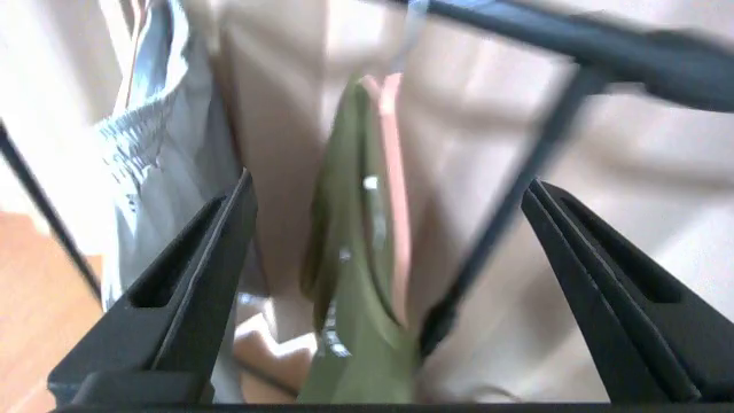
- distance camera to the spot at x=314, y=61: 0.434 m
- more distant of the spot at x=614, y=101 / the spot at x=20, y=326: The spot at x=20, y=326
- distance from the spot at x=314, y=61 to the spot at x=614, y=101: 0.323 m
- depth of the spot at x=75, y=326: 1.085 m
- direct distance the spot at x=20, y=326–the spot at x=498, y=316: 1.328 m
